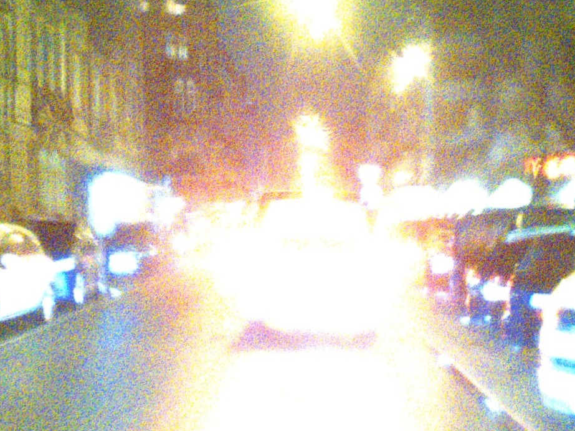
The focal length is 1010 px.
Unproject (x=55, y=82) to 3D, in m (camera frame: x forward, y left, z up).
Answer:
(33.24, 7.56, 4.14)

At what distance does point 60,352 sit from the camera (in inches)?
463

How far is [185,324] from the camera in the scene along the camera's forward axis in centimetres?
1528

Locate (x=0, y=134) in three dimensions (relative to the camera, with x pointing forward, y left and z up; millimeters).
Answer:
(26317, 7388, 1989)

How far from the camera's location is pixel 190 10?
240 feet

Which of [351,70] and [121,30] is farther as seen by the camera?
[121,30]

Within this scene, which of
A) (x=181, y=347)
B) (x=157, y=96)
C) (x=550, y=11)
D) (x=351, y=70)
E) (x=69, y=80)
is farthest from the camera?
(x=157, y=96)

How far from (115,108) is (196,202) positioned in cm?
2935

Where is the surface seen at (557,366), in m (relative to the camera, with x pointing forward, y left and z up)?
(7.19, -1.95, -1.04)

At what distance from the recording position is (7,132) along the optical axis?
90.0 ft

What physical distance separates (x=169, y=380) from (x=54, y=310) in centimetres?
544

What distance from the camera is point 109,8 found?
134ft

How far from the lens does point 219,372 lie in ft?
35.0

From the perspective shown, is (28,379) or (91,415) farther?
(28,379)

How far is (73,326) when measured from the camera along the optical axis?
14628 millimetres

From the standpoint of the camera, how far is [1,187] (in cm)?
2736

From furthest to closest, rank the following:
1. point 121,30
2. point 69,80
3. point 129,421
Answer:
point 121,30
point 69,80
point 129,421

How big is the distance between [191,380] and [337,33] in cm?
2845

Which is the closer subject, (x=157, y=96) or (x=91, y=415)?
(x=91, y=415)

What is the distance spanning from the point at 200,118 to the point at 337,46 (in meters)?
36.1

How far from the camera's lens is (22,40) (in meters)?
28.2

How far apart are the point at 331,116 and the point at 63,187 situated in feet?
33.6

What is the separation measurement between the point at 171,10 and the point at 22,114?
45403 mm
